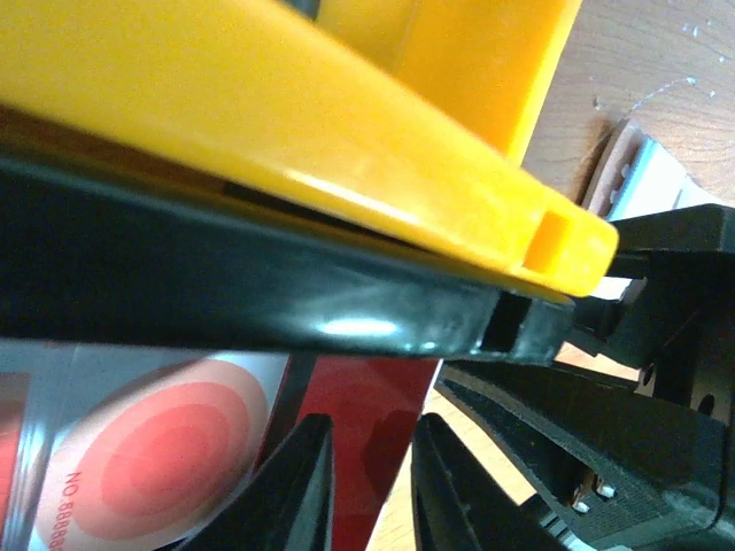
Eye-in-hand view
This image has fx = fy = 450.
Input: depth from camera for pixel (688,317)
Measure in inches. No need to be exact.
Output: It's 5 in away.
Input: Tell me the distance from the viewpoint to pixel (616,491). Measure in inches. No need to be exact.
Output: The depth is 4 in.
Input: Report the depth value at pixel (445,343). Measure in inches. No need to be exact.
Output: Estimated at 2 in.
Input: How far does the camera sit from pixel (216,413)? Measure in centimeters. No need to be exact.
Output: Roughly 11 cm from the viewpoint.
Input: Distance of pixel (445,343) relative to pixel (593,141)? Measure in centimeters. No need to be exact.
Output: Best guess: 19 cm.
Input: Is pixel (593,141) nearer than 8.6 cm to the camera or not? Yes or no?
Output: no
